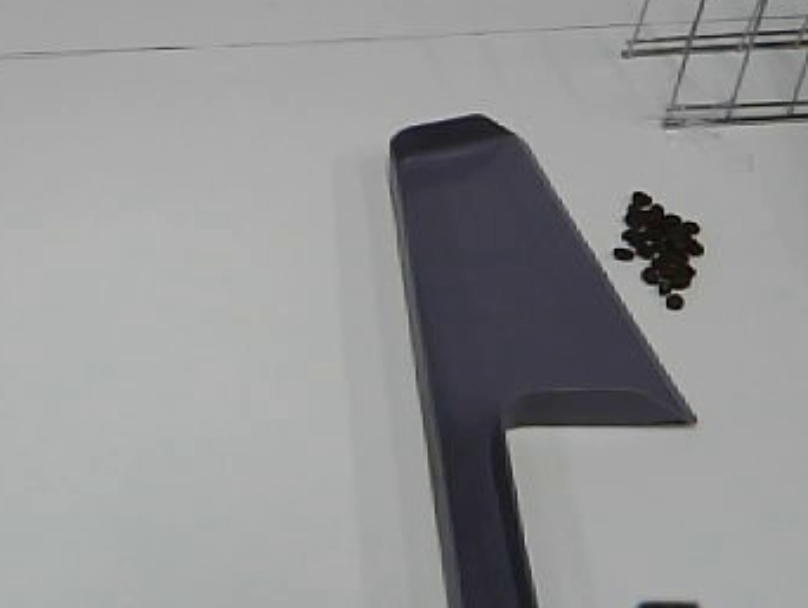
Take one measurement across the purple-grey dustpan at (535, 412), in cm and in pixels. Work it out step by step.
Actual span ~ 9.7 cm
Edges: (422, 428), (678, 393)
Apparent span = sqrt((678 - 422)**2 + (428 - 393)**2) = 258 px
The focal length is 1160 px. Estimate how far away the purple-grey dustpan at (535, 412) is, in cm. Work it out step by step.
Distance from the camera = focal length * actual span / apparent span = 1160 * 9.7 / 258 = 43.6 cm
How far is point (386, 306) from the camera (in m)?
0.456
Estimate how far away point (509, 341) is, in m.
0.430
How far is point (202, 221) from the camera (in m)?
0.487
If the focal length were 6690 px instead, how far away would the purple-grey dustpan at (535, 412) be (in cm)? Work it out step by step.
Distance from the camera = focal length * actual span / apparent span = 6690 * 9.7 / 258 = 251.5 cm
